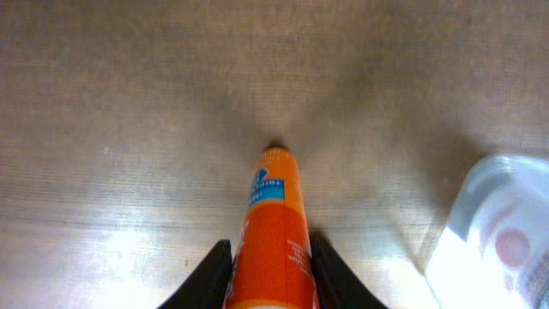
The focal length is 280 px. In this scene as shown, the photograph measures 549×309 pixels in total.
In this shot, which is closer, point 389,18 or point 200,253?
point 389,18

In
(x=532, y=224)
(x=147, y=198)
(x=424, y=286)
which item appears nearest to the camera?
(x=532, y=224)

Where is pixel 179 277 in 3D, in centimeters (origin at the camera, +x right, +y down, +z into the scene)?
(-7.8, 9.9, 22.5)

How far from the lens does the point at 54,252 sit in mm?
220

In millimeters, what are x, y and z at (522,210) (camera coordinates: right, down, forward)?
(143, 32, 160)

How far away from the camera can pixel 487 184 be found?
18.4 cm

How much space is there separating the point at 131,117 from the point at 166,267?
0.402ft

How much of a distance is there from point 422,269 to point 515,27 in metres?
0.171

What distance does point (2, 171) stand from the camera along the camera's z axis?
0.195 m

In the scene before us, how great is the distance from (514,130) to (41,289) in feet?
1.239

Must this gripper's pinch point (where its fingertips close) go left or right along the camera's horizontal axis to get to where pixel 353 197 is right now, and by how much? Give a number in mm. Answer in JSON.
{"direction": "right", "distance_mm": 55}

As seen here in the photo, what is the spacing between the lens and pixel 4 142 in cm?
18.7

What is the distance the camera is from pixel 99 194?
19.9 cm

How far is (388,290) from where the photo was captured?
0.730ft

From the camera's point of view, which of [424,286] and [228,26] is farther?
[424,286]

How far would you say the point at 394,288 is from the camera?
222mm

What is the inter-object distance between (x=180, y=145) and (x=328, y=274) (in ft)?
0.465

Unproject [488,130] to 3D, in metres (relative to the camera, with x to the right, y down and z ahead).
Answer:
(0.133, -0.016, 0.172)

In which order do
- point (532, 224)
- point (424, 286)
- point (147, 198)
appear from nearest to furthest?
1. point (532, 224)
2. point (147, 198)
3. point (424, 286)

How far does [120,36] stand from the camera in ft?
0.526

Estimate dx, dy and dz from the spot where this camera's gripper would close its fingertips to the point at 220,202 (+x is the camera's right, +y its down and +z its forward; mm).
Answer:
(-38, 0, 103)

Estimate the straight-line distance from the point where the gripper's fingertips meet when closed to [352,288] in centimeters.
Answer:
3.8

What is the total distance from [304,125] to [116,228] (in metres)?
0.161

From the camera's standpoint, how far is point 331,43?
0.517 feet

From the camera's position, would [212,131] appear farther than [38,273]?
No

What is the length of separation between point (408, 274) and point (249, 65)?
0.640ft

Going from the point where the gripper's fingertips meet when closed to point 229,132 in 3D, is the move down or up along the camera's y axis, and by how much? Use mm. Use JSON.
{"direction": "up", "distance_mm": 48}
